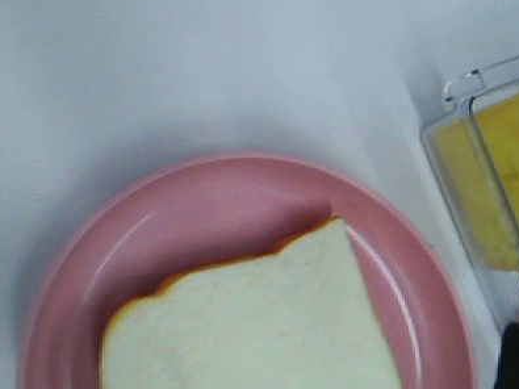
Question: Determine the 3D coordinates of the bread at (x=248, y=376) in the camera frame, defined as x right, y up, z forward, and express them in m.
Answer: (0.004, -0.076, 0.284)

